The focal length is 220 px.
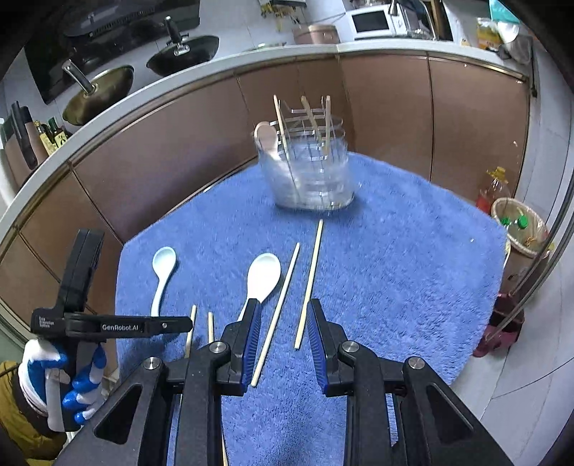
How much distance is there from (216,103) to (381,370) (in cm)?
73.9

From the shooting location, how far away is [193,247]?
38.2 centimetres

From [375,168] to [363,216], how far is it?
0.513ft

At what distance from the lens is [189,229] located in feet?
1.412

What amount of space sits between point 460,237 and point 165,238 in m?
0.546

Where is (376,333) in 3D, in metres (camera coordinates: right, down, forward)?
(0.094, 0.086, 0.199)

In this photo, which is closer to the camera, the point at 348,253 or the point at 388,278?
the point at 388,278

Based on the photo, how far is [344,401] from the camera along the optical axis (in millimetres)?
161

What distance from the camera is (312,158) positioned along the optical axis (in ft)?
0.957

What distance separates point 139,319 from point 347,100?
1.218 meters

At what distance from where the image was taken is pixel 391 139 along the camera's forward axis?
91.4cm

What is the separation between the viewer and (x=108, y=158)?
0.413 meters

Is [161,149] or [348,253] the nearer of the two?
[348,253]

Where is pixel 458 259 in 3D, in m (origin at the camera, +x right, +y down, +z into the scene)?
(0.226, 0.013, 0.219)

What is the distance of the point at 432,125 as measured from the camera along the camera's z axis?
0.692 metres

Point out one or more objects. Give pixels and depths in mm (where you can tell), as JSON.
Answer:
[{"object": "bench", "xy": [413, 258], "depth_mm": 245}, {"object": "clear plastic holder", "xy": [307, 172]}]

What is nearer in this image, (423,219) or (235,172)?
(423,219)

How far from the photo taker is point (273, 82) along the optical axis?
0.638m
